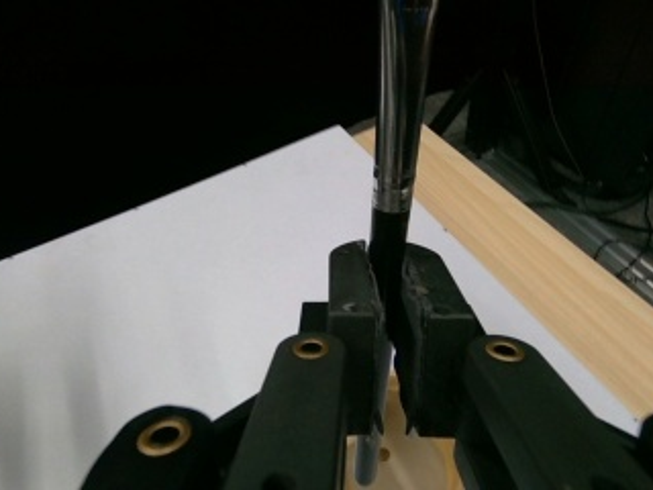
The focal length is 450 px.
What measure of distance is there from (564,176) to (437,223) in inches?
43.05

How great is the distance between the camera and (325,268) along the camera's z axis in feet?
1.288

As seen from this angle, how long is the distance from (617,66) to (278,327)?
113.4 cm

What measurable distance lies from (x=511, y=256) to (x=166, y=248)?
32.5 cm

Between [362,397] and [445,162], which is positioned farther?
[445,162]

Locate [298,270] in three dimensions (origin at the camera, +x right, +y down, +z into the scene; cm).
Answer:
(-2.4, 2.3, 39.5)

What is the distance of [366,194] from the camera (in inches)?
17.52

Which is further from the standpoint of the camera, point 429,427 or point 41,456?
point 41,456

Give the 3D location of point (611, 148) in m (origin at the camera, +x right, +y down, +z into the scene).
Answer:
(0.765, -0.260, 1.166)

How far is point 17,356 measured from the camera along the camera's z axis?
37.0 cm

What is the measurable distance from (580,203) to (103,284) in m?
1.297

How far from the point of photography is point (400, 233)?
8.9cm

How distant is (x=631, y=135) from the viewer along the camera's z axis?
44.00 inches

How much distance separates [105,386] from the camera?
0.344 metres

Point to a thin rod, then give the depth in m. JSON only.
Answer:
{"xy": [394, 154], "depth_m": 0.077}

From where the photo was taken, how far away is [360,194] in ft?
1.463

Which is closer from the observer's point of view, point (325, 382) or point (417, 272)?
point (325, 382)

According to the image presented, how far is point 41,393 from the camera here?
34.6 centimetres
